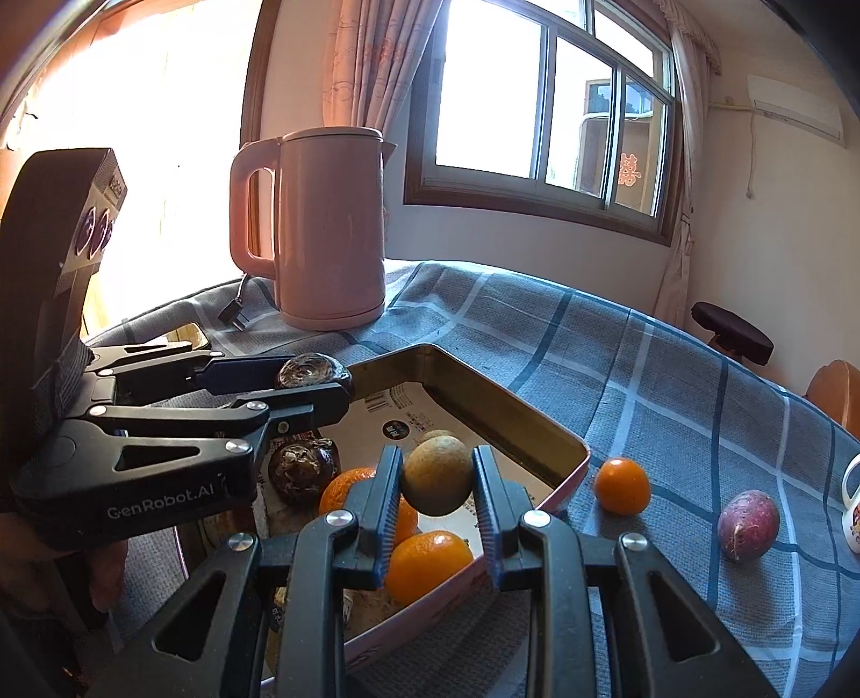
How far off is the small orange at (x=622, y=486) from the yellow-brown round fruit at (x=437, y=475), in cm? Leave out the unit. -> 13.6
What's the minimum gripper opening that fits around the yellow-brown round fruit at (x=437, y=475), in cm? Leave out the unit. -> 2.6
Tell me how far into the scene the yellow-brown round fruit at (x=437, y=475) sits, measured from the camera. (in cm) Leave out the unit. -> 10.4
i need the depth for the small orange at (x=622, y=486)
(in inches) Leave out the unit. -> 6.6
